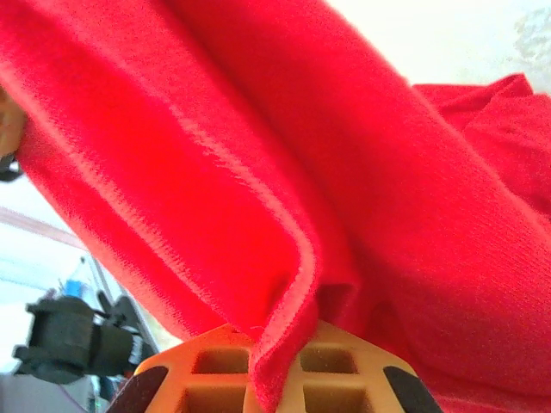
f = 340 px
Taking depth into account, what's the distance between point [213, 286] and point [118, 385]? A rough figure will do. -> approximately 50 cm
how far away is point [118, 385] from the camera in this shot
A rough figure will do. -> approximately 46 cm
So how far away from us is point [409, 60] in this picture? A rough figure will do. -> approximately 42 cm
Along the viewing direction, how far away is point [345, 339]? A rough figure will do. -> approximately 7 cm
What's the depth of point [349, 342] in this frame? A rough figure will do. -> approximately 7 cm
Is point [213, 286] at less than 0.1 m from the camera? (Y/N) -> Y
